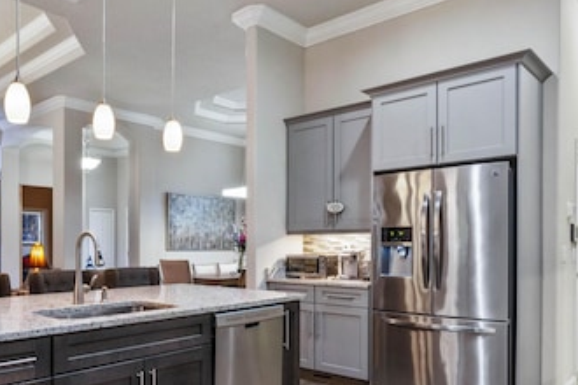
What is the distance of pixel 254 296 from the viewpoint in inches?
122

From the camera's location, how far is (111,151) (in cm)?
1032

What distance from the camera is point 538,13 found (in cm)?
439

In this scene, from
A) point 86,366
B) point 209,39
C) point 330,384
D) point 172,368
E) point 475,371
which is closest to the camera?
point 86,366

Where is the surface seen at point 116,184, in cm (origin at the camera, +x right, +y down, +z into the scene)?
(-371, -19, 1056)

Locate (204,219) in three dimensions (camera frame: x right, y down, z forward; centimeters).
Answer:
(-153, 48, 894)

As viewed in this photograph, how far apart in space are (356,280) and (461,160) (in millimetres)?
1298

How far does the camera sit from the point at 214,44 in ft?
18.3

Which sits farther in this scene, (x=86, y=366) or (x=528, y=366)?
(x=528, y=366)

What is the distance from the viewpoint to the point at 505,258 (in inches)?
148

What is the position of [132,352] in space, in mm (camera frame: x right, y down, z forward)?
(-707, 725, 2155)

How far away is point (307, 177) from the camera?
5.05 metres

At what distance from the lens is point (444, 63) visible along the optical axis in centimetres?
472

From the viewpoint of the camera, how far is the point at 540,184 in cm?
415

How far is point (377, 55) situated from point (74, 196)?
4136mm

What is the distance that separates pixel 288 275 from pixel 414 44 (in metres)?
2.30

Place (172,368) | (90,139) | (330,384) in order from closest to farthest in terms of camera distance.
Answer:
(172,368), (330,384), (90,139)

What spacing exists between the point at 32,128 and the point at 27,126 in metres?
0.08

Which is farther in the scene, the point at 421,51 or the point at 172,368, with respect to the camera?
the point at 421,51

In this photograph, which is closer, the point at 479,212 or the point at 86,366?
the point at 86,366

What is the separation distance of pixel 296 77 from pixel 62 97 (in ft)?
10.9

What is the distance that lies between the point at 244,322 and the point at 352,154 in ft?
7.98

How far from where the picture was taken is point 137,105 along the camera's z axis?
24.3ft
